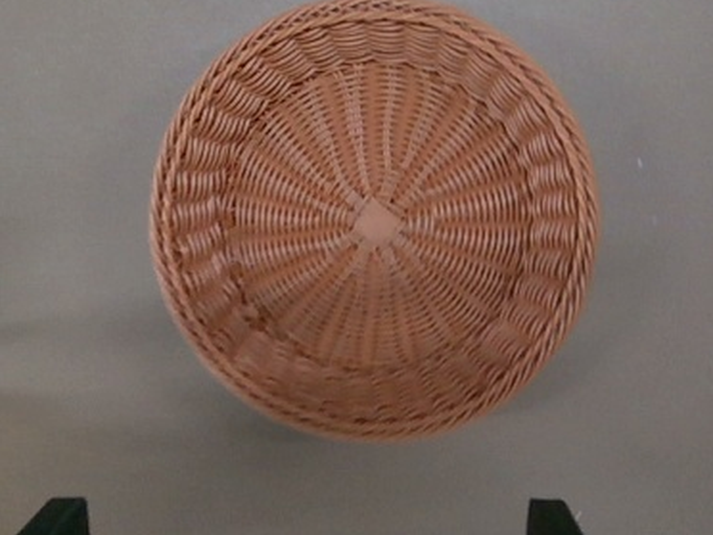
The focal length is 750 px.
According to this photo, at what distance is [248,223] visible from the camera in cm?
53.5

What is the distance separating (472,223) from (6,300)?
13.88 inches

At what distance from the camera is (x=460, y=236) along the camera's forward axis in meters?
0.53

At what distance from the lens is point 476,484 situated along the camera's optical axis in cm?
57.2

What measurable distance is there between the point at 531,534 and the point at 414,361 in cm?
40.4

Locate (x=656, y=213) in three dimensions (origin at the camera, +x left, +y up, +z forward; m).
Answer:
(-0.216, 0.039, 0.531)

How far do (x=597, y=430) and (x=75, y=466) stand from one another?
1.330 feet

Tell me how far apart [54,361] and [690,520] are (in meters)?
0.51

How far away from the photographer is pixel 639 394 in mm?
555

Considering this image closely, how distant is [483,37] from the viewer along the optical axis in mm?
464

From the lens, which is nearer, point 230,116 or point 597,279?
point 230,116

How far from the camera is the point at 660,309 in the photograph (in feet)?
1.78

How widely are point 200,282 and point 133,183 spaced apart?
9.5 cm

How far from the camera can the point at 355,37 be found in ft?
1.58

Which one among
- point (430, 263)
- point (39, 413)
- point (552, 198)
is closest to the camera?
point (552, 198)

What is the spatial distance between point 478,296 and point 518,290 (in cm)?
2.9

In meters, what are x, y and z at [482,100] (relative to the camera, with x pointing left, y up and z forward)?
(-0.086, 0.114, 0.509)

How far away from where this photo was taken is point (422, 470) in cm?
57.3

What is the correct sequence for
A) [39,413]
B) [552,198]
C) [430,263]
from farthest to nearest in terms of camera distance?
1. [39,413]
2. [430,263]
3. [552,198]

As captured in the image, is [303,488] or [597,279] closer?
[597,279]

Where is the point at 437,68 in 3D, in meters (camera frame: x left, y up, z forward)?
(-0.055, 0.135, 0.503)

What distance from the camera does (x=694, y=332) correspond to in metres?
0.55
